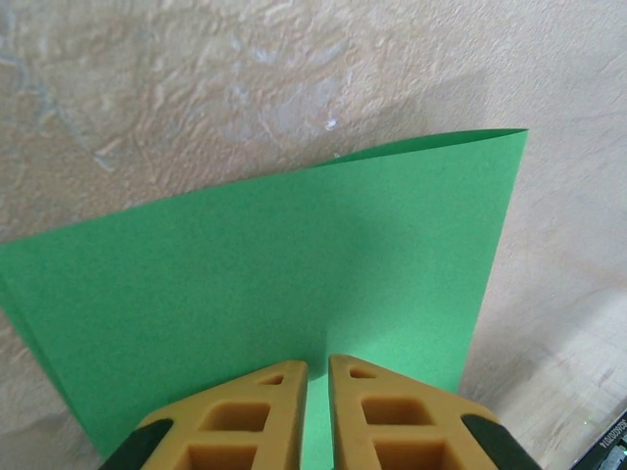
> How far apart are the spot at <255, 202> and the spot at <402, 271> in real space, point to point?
45 mm
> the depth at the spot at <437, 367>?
125 mm
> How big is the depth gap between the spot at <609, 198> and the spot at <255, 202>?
88 mm
